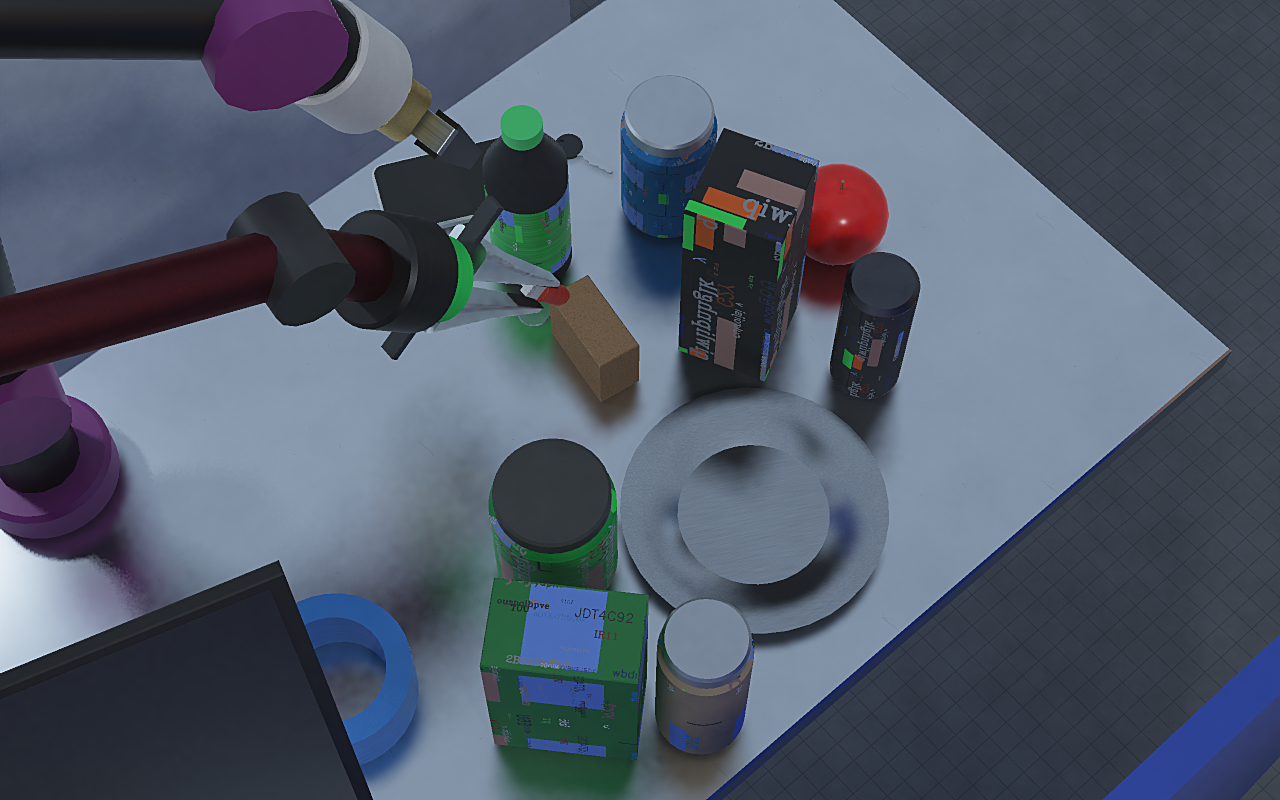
Q: What depth does the camera see the plug located at column 547, row 294 at?
A: about 4.7 ft
Q: Say the depth of the plate located at column 755, row 507.
A: about 5.0 ft
Q: How far does the spot at column 886, row 337 lie from the point of view of this shot?
A: about 4.8 ft
Q: What's the depth to the spot at column 1248, row 263?
A: about 8.7 ft
Q: Hey, which is nearer the camera, the spot at column 334, row 250 or the spot at column 2, row 514?
A: the spot at column 334, row 250
Q: Depth comparison between the jar located at column 703, row 675 and the spot at column 590, row 349: which is farther?
A: the spot at column 590, row 349
